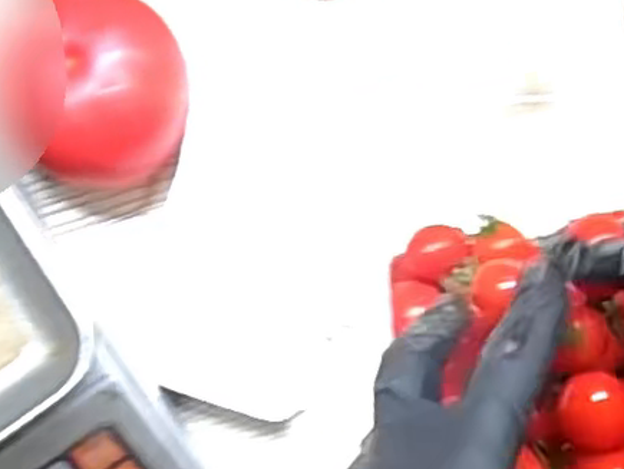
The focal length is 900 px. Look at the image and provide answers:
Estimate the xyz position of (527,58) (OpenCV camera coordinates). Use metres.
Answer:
(0.102, -0.084, 0.430)

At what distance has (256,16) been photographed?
426 mm

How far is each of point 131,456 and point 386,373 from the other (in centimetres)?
10.4

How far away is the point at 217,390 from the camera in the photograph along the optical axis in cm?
38.6

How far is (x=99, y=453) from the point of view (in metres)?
0.321

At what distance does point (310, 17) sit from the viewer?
0.431 metres

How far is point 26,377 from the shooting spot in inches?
11.16

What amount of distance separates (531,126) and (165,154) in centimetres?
17.5

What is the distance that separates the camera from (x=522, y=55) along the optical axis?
16.94 inches

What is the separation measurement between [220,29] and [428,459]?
24.5 cm

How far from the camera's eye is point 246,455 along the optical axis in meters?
0.395

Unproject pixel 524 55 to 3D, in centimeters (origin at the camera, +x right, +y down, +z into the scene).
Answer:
(10.0, -8.6, 43.0)

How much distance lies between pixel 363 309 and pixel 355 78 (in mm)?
112

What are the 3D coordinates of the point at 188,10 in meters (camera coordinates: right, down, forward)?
(-0.060, -0.108, 0.424)

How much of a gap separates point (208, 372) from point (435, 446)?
15.4 cm

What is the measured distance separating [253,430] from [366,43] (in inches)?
7.46

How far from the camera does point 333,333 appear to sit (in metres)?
0.409

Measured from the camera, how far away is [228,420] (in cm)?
39.6
